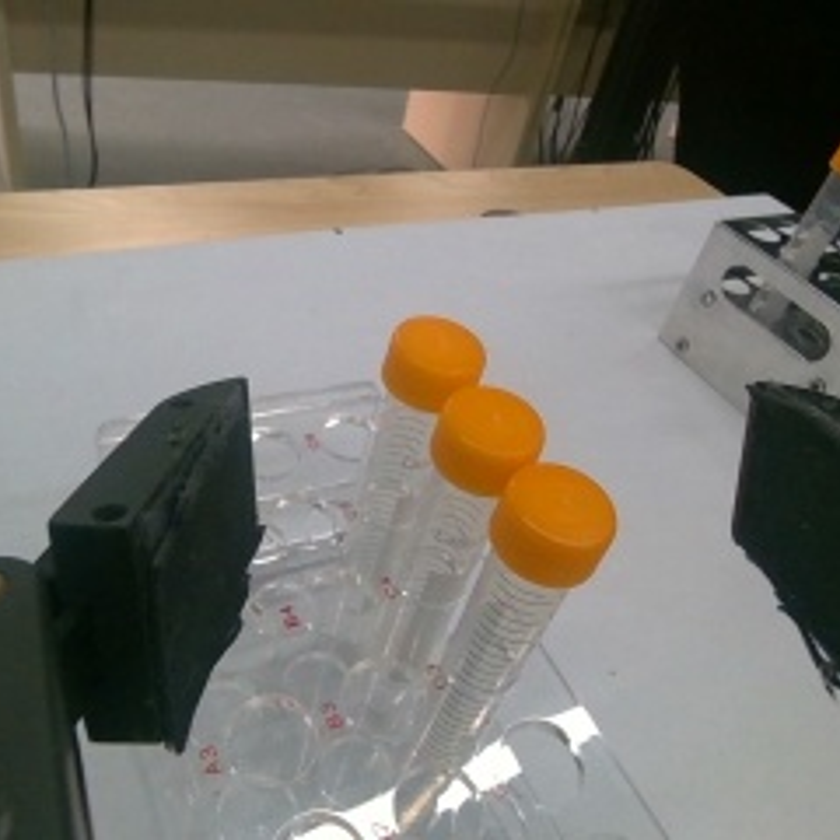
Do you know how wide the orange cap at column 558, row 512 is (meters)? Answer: About 0.019 meters.
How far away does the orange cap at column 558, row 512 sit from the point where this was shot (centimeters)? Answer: About 13.1 centimeters.
